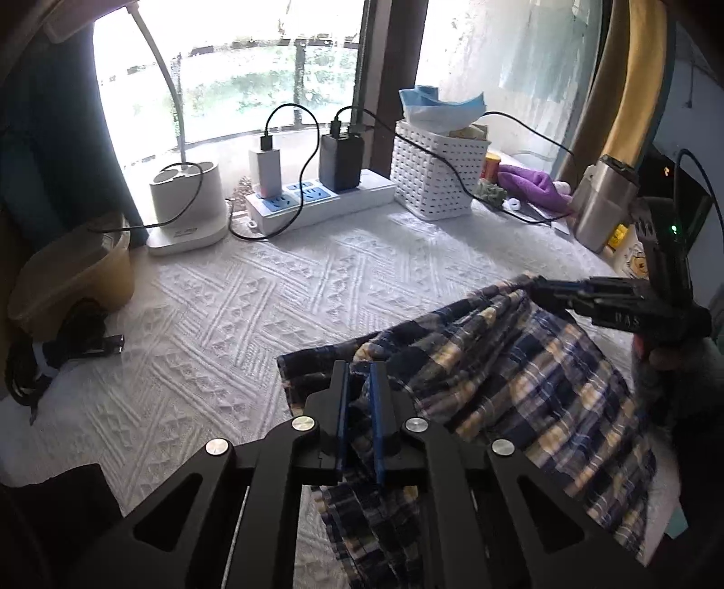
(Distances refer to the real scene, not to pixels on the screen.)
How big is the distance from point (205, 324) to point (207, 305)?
0.83 inches

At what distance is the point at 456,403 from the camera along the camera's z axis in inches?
4.99

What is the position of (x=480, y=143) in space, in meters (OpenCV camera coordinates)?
(0.151, -0.194, 0.278)

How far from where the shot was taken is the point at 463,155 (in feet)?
0.926

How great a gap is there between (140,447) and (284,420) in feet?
0.341

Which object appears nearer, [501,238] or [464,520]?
[464,520]

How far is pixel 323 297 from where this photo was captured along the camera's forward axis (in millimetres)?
232

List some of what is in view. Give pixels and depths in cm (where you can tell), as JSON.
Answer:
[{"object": "yellowish box", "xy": [72, 277]}, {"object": "white textured cover", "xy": [271, 295], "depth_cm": 22.7}, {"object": "steel flask", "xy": [602, 204]}, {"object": "white perforated basket", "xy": [434, 172], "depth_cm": 29.1}, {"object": "power strip", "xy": [316, 200], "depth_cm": 29.7}, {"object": "purple cloth", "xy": [534, 186], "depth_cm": 38.0}]

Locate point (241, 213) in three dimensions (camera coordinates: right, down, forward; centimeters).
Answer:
(-14.7, -11.0, 31.5)

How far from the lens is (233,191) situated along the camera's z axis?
1.102 feet

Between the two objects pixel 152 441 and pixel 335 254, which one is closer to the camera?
pixel 152 441

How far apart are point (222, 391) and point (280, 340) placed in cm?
5.8

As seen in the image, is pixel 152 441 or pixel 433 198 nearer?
pixel 152 441

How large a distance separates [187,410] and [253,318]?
8.9cm

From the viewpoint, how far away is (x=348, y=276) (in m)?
0.253

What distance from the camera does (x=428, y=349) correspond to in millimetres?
136

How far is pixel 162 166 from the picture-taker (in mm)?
253

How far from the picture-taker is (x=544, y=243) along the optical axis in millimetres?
338
